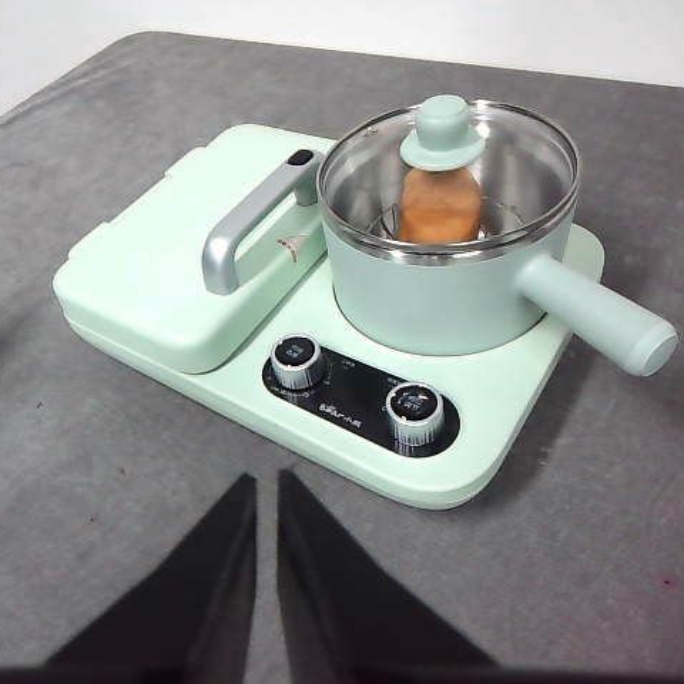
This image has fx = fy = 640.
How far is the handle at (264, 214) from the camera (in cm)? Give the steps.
True size ≈ 12.9 cm
Edges: (204, 280), (320, 154)
Apparent size = √((320 − 204)² + (280 − 154)²) = 171 px
Distance from the camera = focal length × true size ÷ apparent size = 640 × 12.9 ÷ 171 = 48.3 cm
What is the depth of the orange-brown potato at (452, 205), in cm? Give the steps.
True size ≈ 4.8 cm
Edges: (401, 205), (480, 205)
Apparent size = 480 − 401 = 79 px
Distance from the camera = focal length × true size ÷ apparent size = 640 × 4.8 ÷ 79 = 38.9 cm
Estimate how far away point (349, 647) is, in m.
0.069
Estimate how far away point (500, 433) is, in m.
0.371
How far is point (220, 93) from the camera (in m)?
0.853
